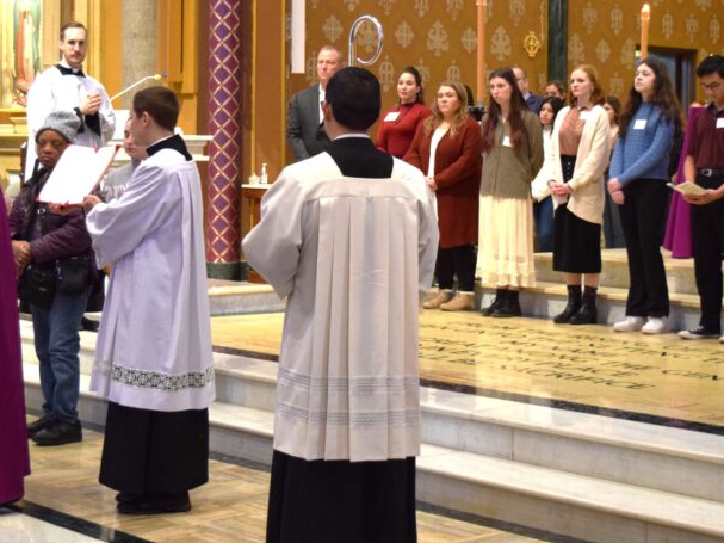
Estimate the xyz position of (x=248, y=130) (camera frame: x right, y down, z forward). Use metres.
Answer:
(-0.83, -1.03, 10.36)

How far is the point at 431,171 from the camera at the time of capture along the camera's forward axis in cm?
868

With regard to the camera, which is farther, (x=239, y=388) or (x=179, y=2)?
(x=179, y=2)

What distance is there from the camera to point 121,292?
4850 mm

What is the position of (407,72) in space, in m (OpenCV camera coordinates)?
(0.29, -1.26, 8.92)

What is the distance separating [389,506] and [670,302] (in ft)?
15.5

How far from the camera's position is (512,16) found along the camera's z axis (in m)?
12.6

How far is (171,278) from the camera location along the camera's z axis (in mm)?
4818

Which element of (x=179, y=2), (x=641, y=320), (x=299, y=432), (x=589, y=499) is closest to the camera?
(x=299, y=432)

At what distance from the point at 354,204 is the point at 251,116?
6.76 m

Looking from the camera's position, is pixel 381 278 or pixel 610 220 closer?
pixel 381 278

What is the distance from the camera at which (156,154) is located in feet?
15.9

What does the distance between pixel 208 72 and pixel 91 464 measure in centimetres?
512

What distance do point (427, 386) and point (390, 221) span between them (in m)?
2.45

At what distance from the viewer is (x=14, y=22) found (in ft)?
40.0

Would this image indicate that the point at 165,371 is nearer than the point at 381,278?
No

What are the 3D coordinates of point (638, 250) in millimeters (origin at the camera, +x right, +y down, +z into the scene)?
(1545, -120, 7831)

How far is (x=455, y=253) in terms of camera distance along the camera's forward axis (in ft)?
29.7

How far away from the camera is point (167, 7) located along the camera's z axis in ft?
33.7

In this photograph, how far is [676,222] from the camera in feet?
28.5

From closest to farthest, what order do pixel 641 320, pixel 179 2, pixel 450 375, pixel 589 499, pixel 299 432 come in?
pixel 299 432, pixel 589 499, pixel 450 375, pixel 641 320, pixel 179 2

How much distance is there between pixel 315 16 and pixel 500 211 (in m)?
3.31

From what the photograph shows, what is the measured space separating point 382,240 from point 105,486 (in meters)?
1.82
